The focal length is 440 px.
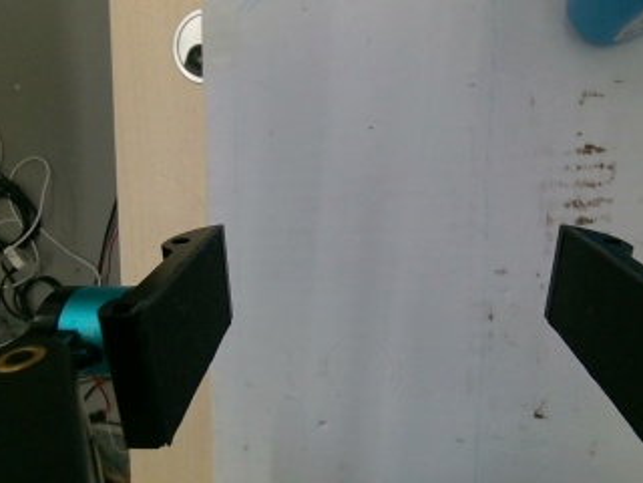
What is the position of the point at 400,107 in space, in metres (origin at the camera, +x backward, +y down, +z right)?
(-0.291, -0.090, 0.054)

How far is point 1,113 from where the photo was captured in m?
1.19

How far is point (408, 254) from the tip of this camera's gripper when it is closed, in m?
0.19

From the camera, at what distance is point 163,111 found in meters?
0.36

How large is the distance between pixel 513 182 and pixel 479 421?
16.8 centimetres

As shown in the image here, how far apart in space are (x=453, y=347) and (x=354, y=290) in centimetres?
7.9

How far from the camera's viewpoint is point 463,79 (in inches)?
10.94

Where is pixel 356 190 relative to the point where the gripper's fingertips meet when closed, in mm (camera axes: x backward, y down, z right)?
(-192, -43, 7)

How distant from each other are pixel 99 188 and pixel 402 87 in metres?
1.05

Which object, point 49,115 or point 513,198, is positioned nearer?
point 513,198

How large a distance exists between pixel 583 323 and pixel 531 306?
213mm

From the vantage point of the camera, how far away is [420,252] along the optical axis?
29.8 centimetres

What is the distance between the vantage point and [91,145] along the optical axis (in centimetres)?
113.6

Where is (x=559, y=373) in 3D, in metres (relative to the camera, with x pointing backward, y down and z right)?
(-0.283, 0.089, 0.161)

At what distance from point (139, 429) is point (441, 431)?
11.08 inches

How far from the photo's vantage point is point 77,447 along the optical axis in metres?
0.05

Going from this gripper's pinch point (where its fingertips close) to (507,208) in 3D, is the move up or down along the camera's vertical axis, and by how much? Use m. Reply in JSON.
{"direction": "up", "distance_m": 0.029}

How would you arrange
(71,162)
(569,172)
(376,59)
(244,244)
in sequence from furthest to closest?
(71,162) → (244,244) → (376,59) → (569,172)

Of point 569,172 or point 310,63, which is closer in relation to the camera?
point 569,172

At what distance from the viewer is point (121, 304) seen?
0.07 m

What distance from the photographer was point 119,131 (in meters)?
0.37

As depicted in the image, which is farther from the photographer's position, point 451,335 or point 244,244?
point 244,244

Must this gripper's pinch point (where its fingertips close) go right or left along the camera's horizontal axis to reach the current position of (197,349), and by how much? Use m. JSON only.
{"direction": "left", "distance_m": 0.042}

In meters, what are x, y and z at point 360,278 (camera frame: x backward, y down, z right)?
(-0.311, 0.027, 0.028)

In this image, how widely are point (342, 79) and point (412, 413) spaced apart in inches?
9.52

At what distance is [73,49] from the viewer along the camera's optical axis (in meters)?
1.12

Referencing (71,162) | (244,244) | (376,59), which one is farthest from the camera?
(71,162)
